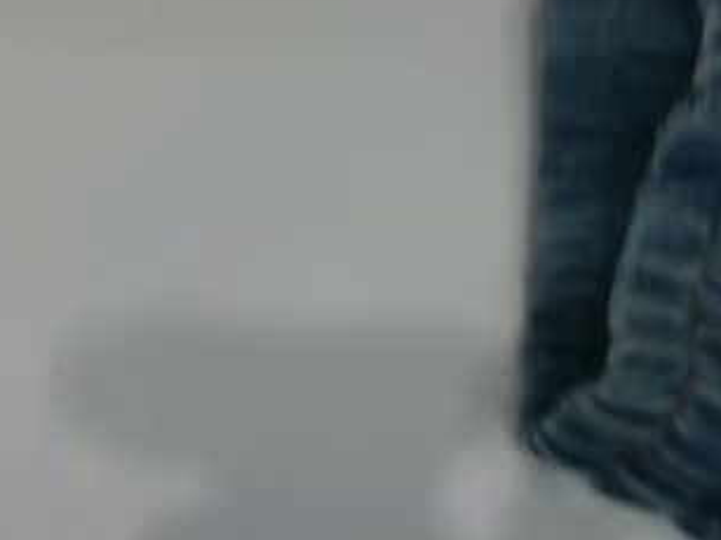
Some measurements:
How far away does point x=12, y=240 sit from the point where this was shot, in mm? 314 millimetres
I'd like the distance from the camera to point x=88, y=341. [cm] 31.4 centimetres
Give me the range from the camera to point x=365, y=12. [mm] 325 millimetres
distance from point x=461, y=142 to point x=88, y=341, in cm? 9.4 centimetres
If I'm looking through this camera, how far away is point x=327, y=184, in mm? 321 millimetres
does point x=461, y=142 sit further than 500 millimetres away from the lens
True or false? false
